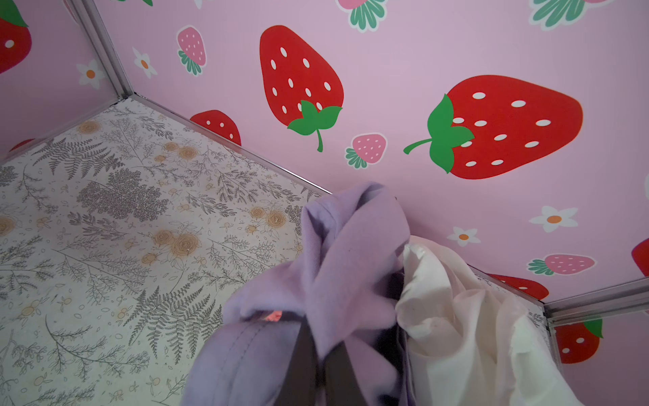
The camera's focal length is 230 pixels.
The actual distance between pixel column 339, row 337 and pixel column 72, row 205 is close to twenty-three inches.
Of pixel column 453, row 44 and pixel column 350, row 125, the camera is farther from pixel column 350, row 125.
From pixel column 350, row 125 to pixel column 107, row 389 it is twenty inches.
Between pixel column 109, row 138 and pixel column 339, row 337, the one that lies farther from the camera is pixel column 109, row 138.
